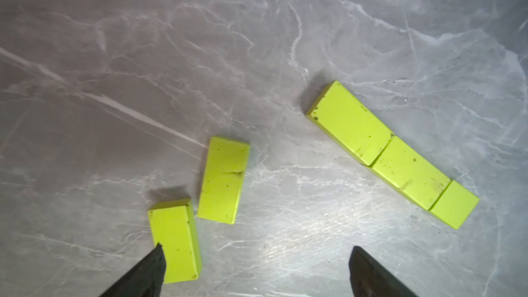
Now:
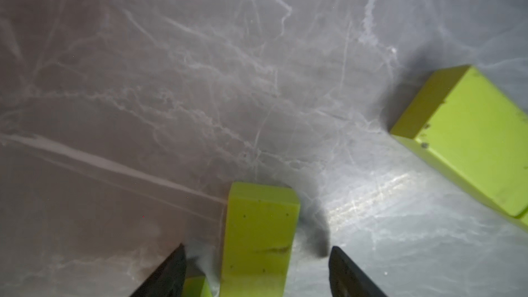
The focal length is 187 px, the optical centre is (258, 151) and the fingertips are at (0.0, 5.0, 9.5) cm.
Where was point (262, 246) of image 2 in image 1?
[227, 169]
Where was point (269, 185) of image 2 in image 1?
[236, 140]
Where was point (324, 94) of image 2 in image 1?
[269, 89]
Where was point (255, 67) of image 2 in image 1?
[232, 71]
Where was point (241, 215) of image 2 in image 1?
[216, 148]
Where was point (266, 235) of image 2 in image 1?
[230, 163]
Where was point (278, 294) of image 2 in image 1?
[234, 202]
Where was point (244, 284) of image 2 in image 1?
[215, 195]
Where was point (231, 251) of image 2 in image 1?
[209, 171]
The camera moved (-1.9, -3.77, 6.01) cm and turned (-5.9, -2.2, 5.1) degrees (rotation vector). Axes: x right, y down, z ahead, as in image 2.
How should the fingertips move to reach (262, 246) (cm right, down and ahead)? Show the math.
Same point in image 1: (227, 169)
Lens distortion: small
Corrected for the turn = (227, 169) rotated by (5.9, 2.2, -5.1) degrees = (235, 152)
Disparity in y = 152 - 246 = -94 px
Pixels from centre = 152 - 151 = 1 px
Depth = (focal length * move down - pixels from centre * move ahead) / disparity = (187 * (-3.77) - 1 * 6.01) / (-94) = (-704.99 - 6.01) / (-94) = -711 / (-94) = 7.6 cm
Right of the camera ~ 0.1 cm
Down from the camera ~ 3.6 cm
Offset = (right, down, depth) - fingertips = (0.1, 3.6, 7.6) - (0.0, 5.0, 9.5) = (0.1, -1.4, -1.9) cm
Is that point where the fingertips would close? no
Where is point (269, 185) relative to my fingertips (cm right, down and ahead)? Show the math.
Same point in image 1: (236, 140)
Lens distortion: small
Corrected for the turn = (236, 140) rotated by (5.9, 2.2, -5.1) degrees = (241, 122)
Disparity in y = 122 - 185 = -63 px
Pixels from centre = 122 - 151 = -29 px
Depth = (focal length * move down - pixels from centre * move ahead) / disparity = (187 * (-3.77) - (-29) * 6.01) / (-63) = (-704.99 - (-174.29)) / (-63) = -530.7 / (-63) = 8.4 cm
Right of the camera = (x - centre x) * depth / focal length = (269 - 258) * 8.4 / 187 = 0.5 cm
Down from the camera = (y - centre y) * depth / focal length = (185 - 151) * 8.4 / 187 = 1.5 cm
Offset = (right, down, depth) - fingertips = (0.5, 1.5, 8.4) - (0.0, 5.0, 9.5) = (0.5, -3.5, -1.1) cm
Is that point where the fingertips would close? no
